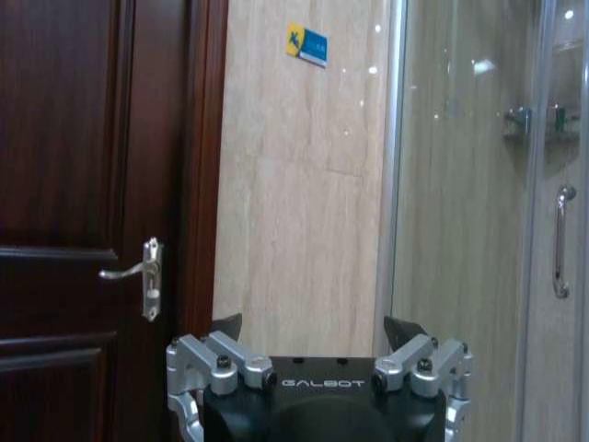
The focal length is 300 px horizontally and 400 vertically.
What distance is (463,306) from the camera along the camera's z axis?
669 mm

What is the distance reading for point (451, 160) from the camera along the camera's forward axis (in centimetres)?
72.4

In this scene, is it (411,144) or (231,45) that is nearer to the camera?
(231,45)

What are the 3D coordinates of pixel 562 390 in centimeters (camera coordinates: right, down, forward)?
(46.4, 22.3, 52.4)

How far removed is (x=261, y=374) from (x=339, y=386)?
0.03 meters

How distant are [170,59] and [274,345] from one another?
563 millimetres

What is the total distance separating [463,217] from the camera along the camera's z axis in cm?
68.8

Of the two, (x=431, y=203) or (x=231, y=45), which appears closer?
(x=231, y=45)

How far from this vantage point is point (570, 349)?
1.711 feet

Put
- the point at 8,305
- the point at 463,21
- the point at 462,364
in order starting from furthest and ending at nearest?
the point at 463,21
the point at 8,305
the point at 462,364

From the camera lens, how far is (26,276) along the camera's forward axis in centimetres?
58.0

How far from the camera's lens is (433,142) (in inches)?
30.38

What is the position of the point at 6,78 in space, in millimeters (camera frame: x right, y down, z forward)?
(-558, -205, 566)

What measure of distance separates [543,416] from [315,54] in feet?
2.46

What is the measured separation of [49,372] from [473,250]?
916 millimetres

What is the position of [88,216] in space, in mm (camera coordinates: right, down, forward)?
(-446, -9, 624)

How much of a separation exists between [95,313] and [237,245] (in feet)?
1.04

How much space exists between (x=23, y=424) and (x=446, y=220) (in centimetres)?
96.1

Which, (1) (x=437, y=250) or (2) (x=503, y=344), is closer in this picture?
(2) (x=503, y=344)

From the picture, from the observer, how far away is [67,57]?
0.61m

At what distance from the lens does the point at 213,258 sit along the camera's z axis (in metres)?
0.63

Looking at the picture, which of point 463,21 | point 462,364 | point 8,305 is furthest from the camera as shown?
point 463,21

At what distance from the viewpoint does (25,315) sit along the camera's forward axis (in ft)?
1.91
